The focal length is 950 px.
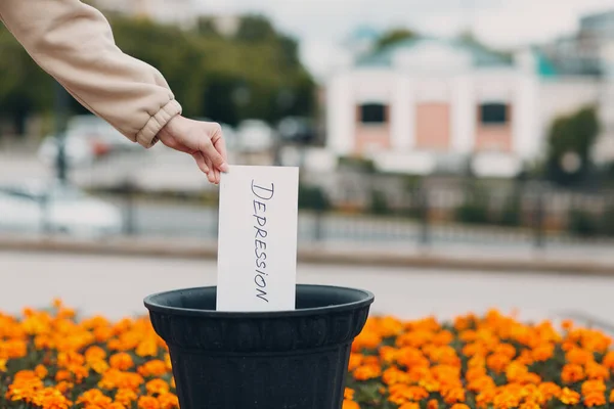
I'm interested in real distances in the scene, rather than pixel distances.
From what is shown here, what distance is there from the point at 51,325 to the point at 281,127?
5896cm

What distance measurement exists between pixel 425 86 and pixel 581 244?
41.1 metres

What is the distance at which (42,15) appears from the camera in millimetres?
2408

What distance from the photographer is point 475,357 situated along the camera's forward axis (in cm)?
427

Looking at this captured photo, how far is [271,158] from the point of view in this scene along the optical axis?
37.8 m

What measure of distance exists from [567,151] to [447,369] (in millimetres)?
47881

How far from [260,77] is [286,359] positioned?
224ft

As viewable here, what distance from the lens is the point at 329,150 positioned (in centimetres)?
5453

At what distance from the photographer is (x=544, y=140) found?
5484 cm

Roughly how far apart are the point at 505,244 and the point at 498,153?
127 feet

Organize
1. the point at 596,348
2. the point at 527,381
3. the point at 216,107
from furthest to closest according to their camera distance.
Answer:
the point at 216,107 > the point at 596,348 > the point at 527,381

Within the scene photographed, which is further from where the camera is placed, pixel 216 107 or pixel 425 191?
pixel 216 107

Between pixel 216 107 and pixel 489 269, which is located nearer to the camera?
pixel 489 269

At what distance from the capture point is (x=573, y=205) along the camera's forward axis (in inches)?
627

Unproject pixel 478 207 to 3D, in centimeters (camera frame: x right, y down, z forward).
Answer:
(332, 5, 1844)

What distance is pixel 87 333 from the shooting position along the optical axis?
4684 mm

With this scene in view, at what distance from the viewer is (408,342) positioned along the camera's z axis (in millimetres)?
4762

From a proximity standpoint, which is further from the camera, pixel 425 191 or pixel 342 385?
pixel 425 191

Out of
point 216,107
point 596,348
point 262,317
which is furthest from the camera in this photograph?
point 216,107

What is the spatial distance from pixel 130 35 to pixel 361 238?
1820 inches

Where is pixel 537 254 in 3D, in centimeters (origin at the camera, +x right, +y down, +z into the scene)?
(319, 69, 1318)

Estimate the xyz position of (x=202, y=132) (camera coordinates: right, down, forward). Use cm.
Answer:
(-27, -19, 249)

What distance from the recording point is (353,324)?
2521 mm
